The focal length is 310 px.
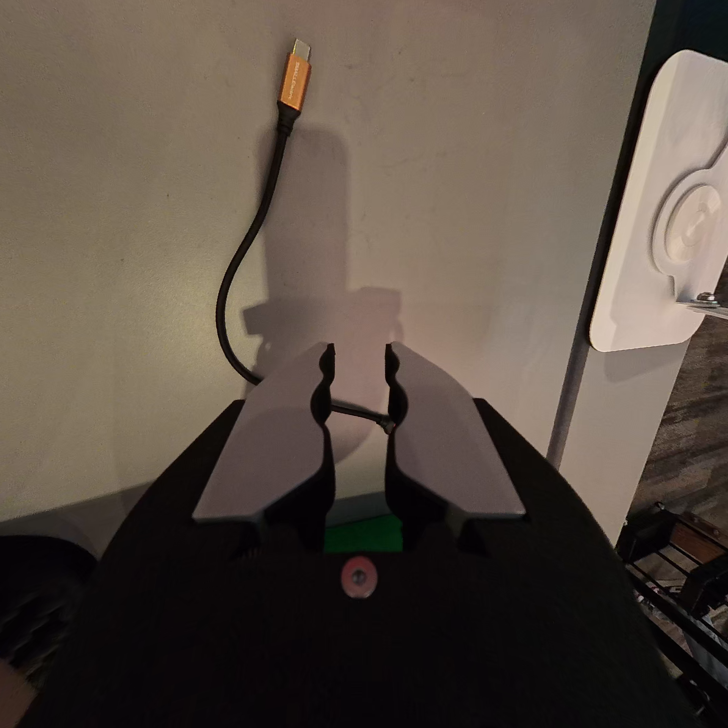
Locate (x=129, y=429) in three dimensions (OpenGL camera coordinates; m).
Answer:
(-0.141, -0.039, -0.184)

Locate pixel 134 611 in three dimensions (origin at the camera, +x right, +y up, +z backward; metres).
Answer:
(-0.037, -0.040, -0.049)

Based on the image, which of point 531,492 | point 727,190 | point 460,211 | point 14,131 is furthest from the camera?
point 727,190

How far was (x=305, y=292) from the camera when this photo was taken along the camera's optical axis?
192mm

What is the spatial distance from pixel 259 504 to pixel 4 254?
185mm

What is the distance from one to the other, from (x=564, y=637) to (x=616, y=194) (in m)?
0.32

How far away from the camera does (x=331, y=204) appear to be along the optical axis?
0.18m

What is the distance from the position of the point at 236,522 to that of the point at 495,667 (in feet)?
0.16

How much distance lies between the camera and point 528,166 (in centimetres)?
21.3

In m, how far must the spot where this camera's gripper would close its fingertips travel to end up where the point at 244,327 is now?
0.09

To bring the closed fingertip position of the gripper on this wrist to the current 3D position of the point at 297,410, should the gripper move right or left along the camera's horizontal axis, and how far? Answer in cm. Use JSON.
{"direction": "left", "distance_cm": 1.9}

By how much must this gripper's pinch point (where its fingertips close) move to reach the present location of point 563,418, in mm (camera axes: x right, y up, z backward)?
(205, -63, -167)

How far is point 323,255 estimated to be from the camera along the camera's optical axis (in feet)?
0.62

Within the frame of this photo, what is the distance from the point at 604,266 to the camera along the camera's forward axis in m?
0.27

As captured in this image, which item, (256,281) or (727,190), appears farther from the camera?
(727,190)

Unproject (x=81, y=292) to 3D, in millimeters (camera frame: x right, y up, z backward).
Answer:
(-145, 37, -157)

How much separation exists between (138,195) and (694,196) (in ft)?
1.33

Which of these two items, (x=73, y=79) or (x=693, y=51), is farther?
(x=693, y=51)

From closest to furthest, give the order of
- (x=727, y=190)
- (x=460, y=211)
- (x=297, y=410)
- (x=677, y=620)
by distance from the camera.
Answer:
1. (x=297, y=410)
2. (x=460, y=211)
3. (x=727, y=190)
4. (x=677, y=620)

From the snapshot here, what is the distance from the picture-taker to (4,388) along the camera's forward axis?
159 mm

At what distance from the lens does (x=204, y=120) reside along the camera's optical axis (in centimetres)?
15.1

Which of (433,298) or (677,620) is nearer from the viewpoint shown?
(433,298)

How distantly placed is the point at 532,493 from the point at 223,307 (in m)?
0.17

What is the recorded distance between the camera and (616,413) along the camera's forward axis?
0.34 meters

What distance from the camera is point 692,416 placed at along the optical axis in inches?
71.56

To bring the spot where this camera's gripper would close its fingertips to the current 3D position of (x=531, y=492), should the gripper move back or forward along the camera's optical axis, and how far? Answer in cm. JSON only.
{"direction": "back", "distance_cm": 7.7}

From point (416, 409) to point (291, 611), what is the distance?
5.7 centimetres
